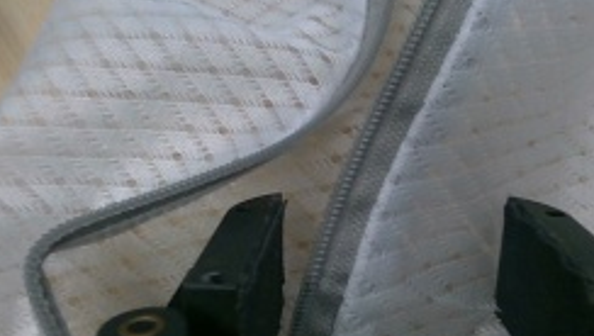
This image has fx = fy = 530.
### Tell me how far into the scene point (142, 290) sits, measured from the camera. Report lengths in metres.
~0.10 m

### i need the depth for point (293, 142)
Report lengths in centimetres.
~10 cm

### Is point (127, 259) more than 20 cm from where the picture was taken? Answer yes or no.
No

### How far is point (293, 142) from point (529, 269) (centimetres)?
~5 cm

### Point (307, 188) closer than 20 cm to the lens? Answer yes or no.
Yes

